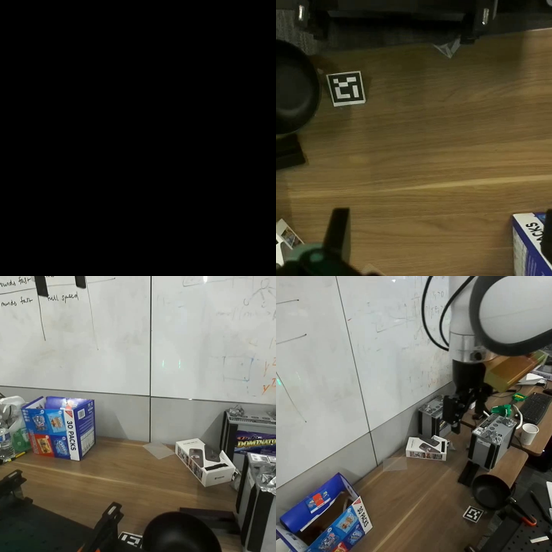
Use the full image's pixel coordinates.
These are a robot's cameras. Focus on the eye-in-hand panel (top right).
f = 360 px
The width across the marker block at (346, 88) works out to 7.0 cm.
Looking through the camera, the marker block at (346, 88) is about 72.1 cm away.
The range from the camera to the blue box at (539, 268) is 65.9 cm.
